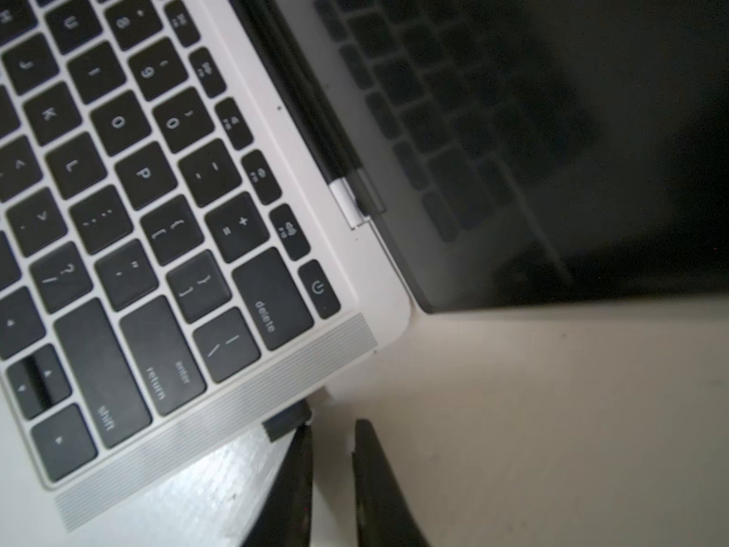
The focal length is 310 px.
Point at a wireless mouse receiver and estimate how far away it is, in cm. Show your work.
Position in the image: (287, 419)
Edges: (266, 433), (310, 407)
Size in pixels = √((310 − 266)² + (433 − 407)²) = 51 px
Real size ≈ 1.5 cm
Distance from the camera = focal length × real size / size in pixels = 310 × 1.5 / 51 = 9.1 cm
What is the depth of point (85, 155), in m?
0.097
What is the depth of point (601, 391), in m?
0.099
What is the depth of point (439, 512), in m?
0.097
